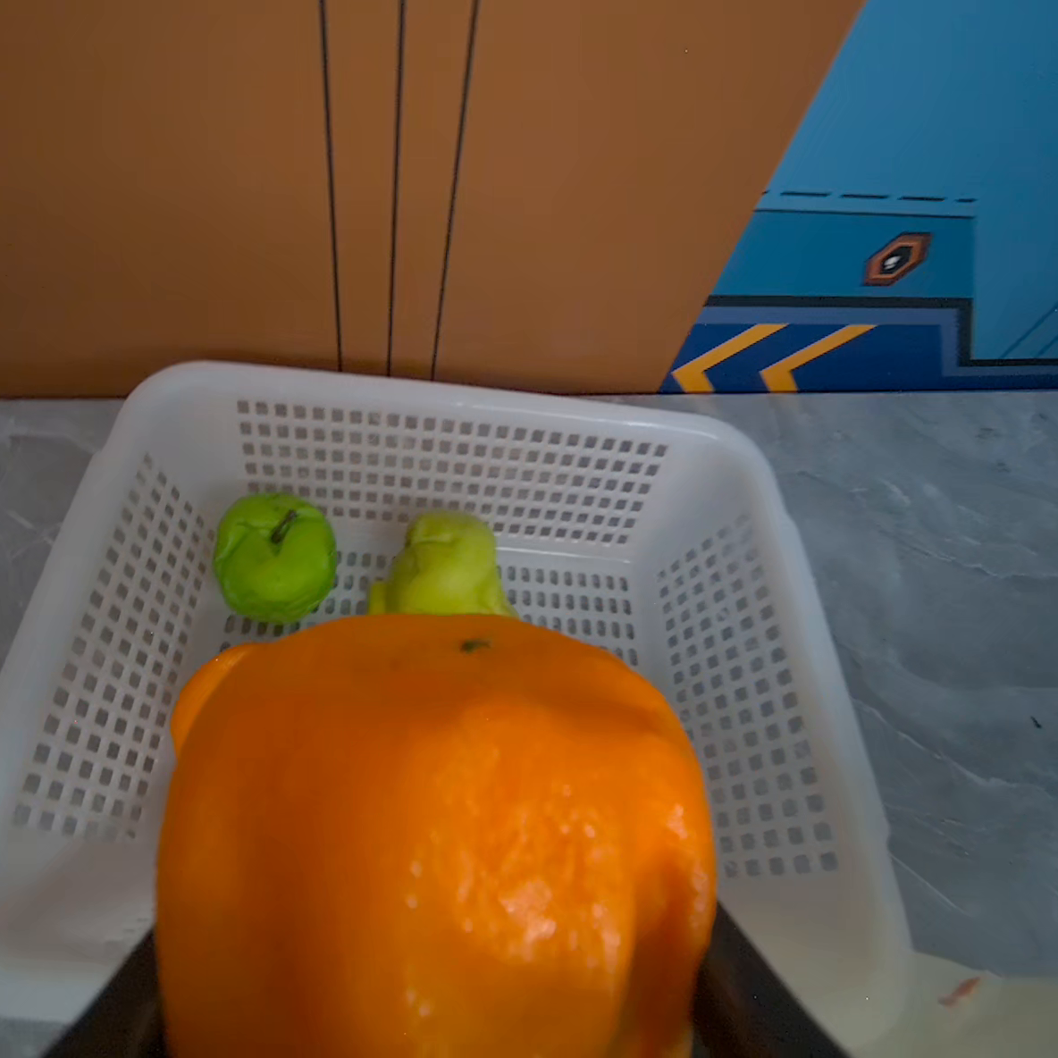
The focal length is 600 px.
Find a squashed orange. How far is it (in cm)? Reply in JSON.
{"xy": [439, 866], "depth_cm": 5.4}
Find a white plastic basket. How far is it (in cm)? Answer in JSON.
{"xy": [653, 557], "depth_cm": 39.4}
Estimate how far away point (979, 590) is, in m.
0.44
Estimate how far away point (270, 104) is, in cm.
31.4
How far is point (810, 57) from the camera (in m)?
0.33
